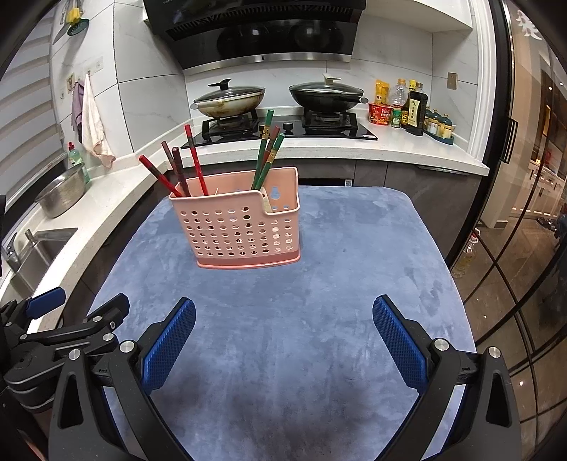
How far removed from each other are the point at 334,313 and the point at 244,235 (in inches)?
6.82

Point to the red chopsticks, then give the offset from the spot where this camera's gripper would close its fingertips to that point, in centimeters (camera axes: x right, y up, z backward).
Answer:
[179, 169], offset (-16.7, 14.6, -17.8)

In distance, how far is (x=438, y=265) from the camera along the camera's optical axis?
1.113 feet

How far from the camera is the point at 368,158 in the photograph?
654 millimetres

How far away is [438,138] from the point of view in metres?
0.795

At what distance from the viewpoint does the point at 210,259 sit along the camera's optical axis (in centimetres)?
36.0

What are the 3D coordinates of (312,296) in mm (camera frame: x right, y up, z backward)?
(42, -87, -319)

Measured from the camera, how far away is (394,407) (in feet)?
0.597

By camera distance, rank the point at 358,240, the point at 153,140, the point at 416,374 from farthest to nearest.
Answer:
the point at 153,140
the point at 358,240
the point at 416,374

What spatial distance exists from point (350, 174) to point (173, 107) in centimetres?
93.1

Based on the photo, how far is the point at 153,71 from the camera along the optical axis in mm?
638

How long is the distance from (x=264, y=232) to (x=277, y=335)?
14.9 centimetres

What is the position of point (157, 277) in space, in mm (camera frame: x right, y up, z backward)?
(-238, -72, -358)

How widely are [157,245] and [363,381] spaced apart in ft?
1.486

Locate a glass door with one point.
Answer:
(524,212)

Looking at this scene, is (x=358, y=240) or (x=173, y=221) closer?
(x=358, y=240)

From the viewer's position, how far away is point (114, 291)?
32.9 cm

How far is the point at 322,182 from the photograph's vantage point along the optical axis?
741 millimetres

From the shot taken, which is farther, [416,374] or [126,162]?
[126,162]
